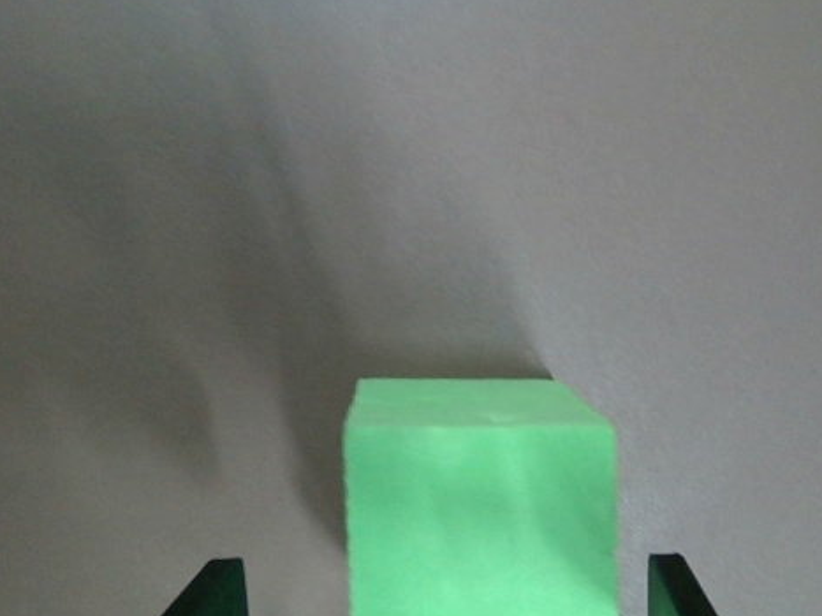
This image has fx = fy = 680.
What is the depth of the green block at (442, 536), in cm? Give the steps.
Actual size ≈ 5.7 cm
Opposite edges: (349, 539), (614, 532)
Size in pixels = √((614 - 349)² + (539 - 532)²) = 265 px
Distance = focal length · actual size / size in pixels = 680 · 5.7 / 265 = 14.6 cm
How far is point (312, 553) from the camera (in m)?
0.20
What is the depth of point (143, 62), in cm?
18.5
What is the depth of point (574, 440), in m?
0.15
